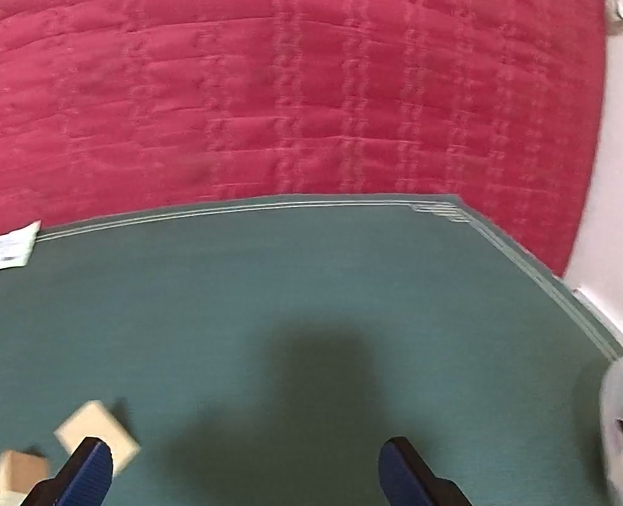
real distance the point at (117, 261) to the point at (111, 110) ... 23.2 cm
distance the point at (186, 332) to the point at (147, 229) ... 20.9 cm
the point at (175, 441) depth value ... 19.0 cm
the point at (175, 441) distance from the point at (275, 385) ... 7.5 cm
